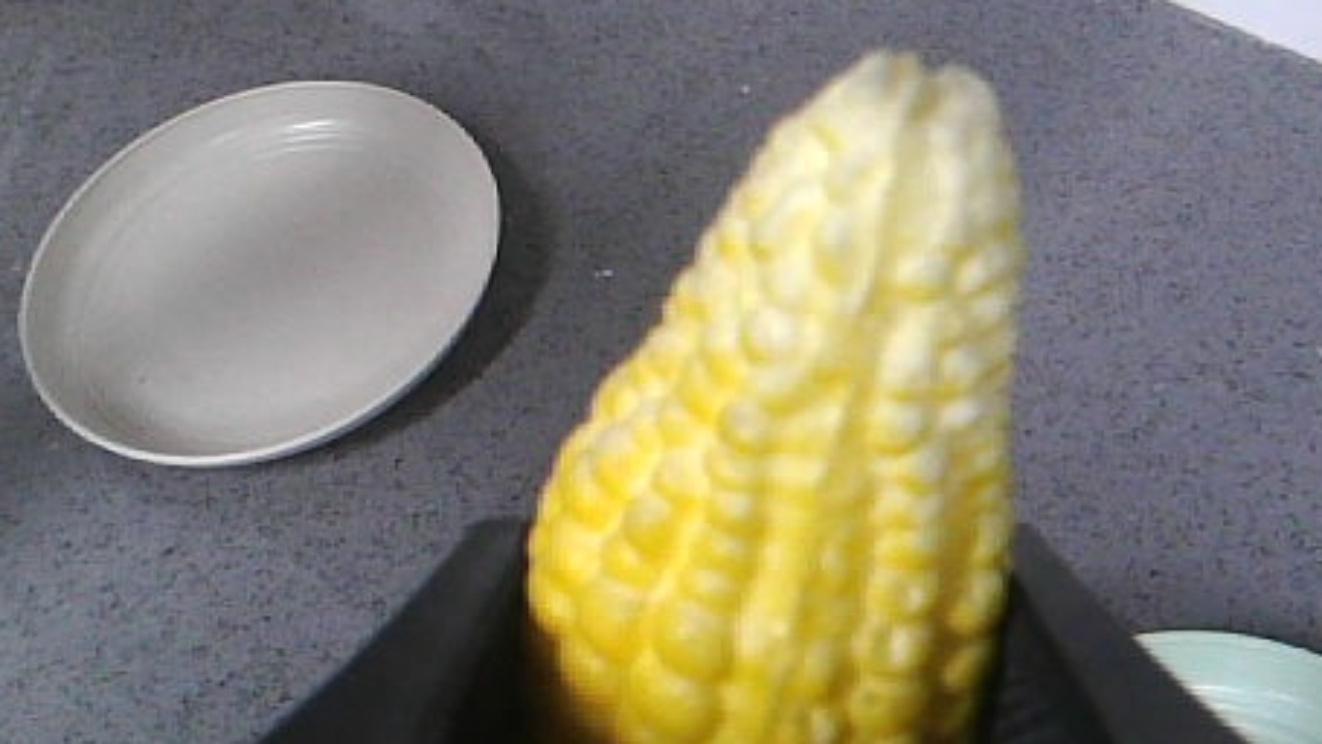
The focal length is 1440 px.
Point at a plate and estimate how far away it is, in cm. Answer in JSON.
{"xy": [277, 257], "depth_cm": 64.2}
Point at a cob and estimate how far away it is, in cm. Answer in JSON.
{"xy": [768, 547], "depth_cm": 9.9}
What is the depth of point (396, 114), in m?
0.675
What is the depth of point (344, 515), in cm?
56.7
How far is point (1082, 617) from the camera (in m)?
0.101
